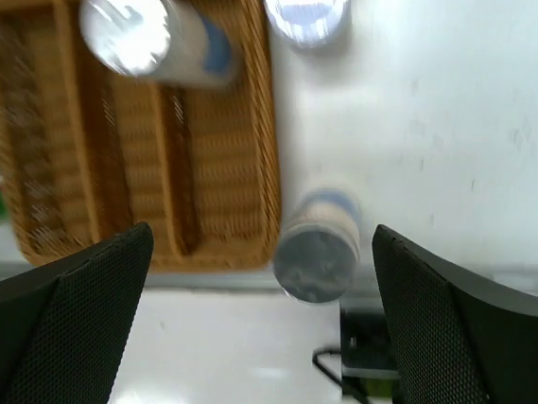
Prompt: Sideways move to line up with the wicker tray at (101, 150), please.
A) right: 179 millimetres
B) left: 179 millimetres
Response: B) left: 179 millimetres

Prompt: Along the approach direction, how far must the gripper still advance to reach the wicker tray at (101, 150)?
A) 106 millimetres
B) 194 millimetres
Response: B) 194 millimetres

